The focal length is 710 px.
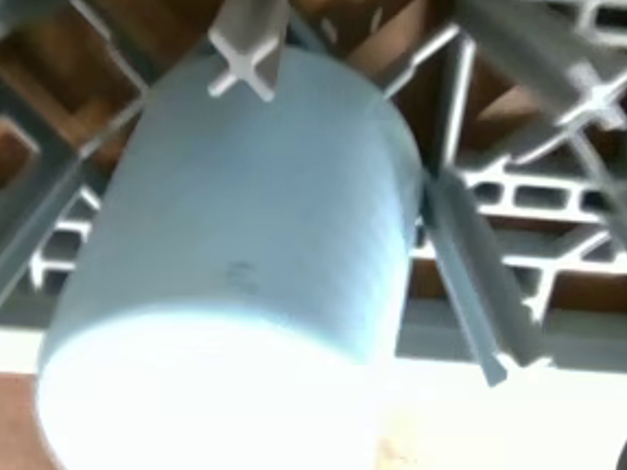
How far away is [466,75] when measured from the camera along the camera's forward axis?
0.189 meters

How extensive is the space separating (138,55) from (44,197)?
45 millimetres

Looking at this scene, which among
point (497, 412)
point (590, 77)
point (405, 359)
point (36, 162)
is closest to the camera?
point (590, 77)

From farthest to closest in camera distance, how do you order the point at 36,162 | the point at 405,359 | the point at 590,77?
1. the point at 405,359
2. the point at 36,162
3. the point at 590,77

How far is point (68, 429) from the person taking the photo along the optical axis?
117 millimetres

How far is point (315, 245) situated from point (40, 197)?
86 mm

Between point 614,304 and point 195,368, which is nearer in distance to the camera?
point 195,368

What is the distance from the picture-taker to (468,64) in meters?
0.188

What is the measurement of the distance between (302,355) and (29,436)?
197 mm

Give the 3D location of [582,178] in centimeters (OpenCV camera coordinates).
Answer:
(7.4, -1.6, 19.8)

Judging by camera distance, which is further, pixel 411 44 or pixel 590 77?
pixel 411 44

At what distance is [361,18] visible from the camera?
7.47 inches

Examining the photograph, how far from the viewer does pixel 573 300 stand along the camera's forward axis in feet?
0.754

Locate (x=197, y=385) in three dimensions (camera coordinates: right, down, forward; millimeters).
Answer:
(-19, 24, 113)

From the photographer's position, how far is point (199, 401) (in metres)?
0.115

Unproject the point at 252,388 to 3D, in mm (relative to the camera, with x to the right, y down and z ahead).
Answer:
(-10, 24, 113)

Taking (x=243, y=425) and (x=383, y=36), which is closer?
(x=243, y=425)

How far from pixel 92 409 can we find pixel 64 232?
0.105 meters

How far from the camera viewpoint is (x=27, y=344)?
0.677ft

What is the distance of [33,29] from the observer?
194 millimetres

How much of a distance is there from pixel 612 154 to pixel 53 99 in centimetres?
16.2

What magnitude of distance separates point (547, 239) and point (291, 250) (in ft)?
0.382

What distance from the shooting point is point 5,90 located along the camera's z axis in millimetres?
191
